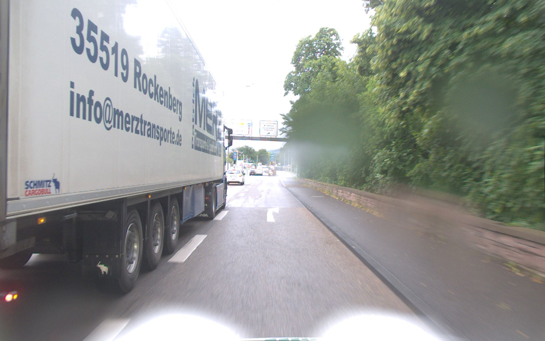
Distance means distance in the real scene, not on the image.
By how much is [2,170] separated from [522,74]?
884cm

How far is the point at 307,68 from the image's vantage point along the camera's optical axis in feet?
123

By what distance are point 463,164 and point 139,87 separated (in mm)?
8171

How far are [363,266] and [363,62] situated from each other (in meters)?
14.9

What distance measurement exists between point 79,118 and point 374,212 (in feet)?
41.7

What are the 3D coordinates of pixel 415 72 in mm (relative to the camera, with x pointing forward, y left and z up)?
(10352, -3129, 2054)

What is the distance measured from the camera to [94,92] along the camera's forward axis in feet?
13.4

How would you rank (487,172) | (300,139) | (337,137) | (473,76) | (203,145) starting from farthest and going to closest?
(300,139)
(337,137)
(203,145)
(487,172)
(473,76)

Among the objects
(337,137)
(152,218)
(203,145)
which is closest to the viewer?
(152,218)

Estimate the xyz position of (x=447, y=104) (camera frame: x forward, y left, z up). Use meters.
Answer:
(10.92, -4.07, 1.43)

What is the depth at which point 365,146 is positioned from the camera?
1954 cm

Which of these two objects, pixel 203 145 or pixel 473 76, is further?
pixel 203 145

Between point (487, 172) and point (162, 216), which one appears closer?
point (162, 216)

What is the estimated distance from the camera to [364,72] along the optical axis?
20.9 meters

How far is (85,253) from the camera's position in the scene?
4363 mm

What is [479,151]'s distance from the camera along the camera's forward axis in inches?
372

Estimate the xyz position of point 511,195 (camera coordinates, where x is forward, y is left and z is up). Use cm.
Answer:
(855, -437, -48)

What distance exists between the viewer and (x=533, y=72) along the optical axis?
8772mm

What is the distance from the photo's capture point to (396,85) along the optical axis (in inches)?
477

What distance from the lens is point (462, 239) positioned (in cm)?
871

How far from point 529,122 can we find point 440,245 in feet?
8.83

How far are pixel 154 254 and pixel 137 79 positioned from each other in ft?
9.40

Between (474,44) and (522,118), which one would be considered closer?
(522,118)
